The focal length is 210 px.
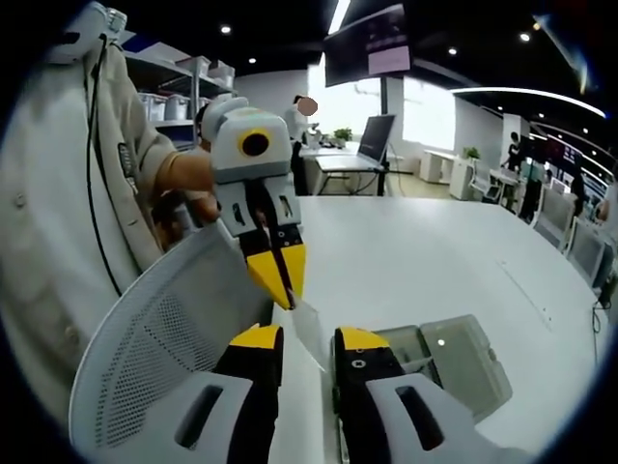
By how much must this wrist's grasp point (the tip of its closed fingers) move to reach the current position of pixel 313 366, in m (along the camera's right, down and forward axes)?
(0.001, 0.105, 0.097)

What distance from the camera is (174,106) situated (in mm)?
1228

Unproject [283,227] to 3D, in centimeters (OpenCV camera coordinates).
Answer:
(-2.2, -0.7, 17.4)

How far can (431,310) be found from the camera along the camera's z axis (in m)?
0.285

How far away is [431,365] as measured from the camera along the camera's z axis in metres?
0.170

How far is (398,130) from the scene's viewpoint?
404.8 centimetres

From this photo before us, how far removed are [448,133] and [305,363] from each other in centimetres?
570.0

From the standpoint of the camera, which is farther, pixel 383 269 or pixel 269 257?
pixel 383 269

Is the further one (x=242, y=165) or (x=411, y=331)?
(x=411, y=331)

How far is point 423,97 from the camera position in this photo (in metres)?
3.553

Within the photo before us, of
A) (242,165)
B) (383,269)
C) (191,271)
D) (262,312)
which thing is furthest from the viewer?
(383,269)

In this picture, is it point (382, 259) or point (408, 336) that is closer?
point (408, 336)

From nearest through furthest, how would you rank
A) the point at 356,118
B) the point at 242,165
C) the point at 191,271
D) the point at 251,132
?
the point at 251,132, the point at 242,165, the point at 191,271, the point at 356,118

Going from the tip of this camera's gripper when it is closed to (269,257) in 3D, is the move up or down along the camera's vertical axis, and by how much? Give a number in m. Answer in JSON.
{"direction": "up", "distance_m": 0.045}

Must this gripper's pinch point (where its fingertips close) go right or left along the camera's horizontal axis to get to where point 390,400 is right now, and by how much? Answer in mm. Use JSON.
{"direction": "right", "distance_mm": 21}

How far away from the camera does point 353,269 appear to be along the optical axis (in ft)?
1.301

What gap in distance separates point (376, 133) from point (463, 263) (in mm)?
704

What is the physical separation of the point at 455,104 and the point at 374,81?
227.0cm

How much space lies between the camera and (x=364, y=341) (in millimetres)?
85

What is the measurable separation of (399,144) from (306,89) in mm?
2486

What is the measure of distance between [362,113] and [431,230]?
14.273 feet

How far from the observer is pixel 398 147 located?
13.821ft

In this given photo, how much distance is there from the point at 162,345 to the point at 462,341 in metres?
0.369

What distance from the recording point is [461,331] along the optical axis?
21.1 centimetres

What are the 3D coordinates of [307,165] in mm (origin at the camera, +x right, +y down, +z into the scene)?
(-27, -878, 2447)

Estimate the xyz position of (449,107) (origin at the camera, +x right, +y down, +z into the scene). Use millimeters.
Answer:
(3538, -3246, 3484)

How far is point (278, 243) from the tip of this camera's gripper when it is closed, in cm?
7.5
